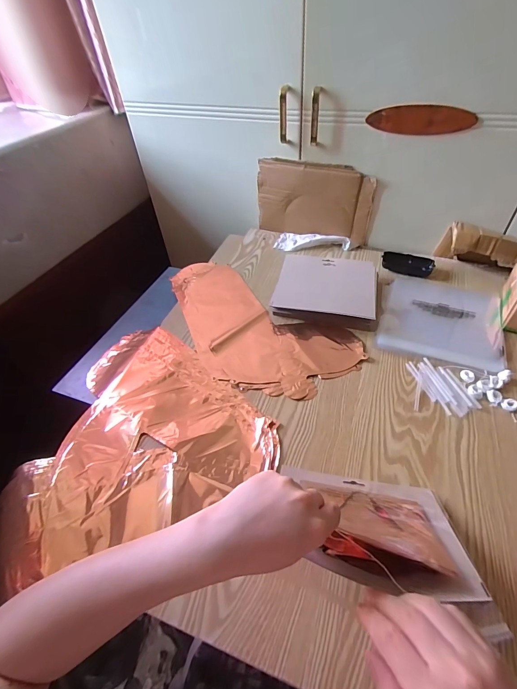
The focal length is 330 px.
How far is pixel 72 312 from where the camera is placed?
37.96 inches

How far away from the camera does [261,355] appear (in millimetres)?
604

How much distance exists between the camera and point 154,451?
49.0 cm

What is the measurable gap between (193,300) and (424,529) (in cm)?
58.2

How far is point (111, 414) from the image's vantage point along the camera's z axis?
535 mm

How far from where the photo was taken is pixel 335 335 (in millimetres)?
630

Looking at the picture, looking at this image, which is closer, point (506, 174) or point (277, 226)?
point (506, 174)

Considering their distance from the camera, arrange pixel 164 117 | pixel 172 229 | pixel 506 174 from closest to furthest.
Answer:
pixel 506 174 → pixel 164 117 → pixel 172 229

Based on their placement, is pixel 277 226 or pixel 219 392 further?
pixel 277 226

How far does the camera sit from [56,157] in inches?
35.39

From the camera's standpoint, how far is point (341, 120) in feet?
2.191

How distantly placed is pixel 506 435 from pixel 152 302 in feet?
2.353

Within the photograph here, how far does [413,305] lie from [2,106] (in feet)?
4.971

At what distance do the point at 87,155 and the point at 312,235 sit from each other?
709 mm

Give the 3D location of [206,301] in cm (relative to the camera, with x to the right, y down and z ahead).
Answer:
(-11.3, -9.4, 73.3)

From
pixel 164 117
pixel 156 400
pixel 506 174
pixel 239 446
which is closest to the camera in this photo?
pixel 239 446

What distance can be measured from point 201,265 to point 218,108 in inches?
15.49

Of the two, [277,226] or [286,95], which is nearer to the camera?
[286,95]

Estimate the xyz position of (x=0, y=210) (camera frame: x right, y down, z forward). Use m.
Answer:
(-0.613, -0.319, 0.794)

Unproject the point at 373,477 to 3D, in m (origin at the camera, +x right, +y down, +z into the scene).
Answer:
(0.156, 0.180, 0.450)

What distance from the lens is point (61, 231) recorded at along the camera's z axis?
970 millimetres

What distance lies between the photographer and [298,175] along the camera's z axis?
2.512 ft

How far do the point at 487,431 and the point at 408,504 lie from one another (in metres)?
0.201
